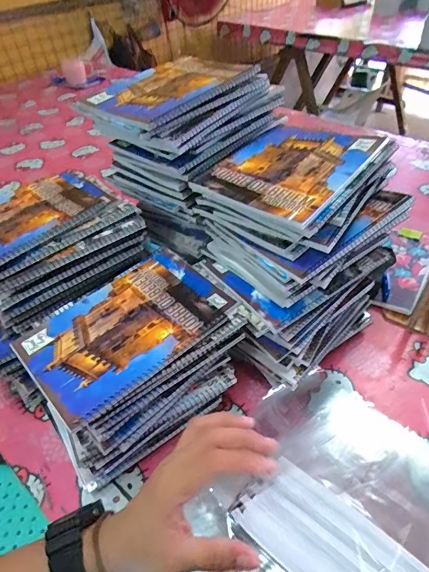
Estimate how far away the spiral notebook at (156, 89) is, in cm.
51.2
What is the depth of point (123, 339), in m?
0.441
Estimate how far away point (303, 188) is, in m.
0.444
